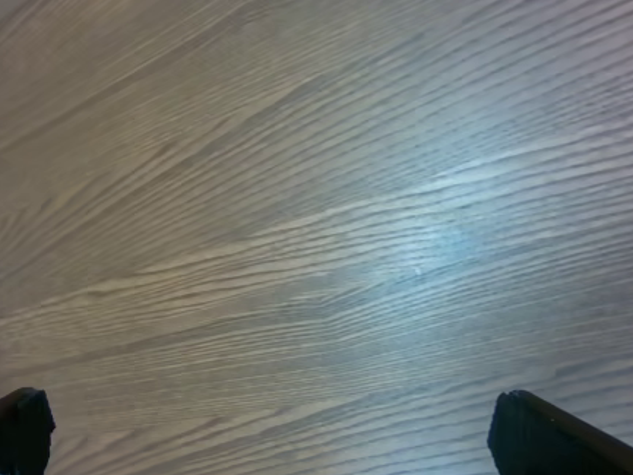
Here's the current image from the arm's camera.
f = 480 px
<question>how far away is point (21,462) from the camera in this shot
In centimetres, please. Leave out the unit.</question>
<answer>7.9</answer>
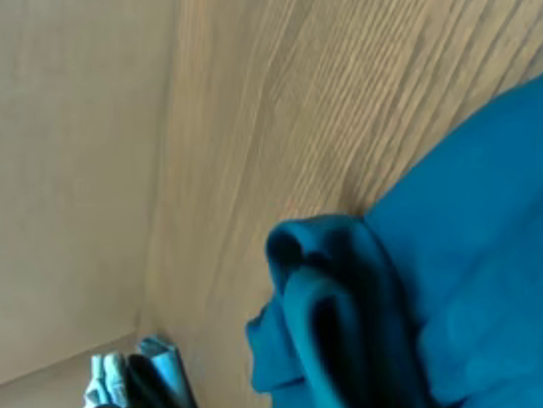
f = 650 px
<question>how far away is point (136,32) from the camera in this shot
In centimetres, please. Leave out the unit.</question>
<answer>59.2</answer>
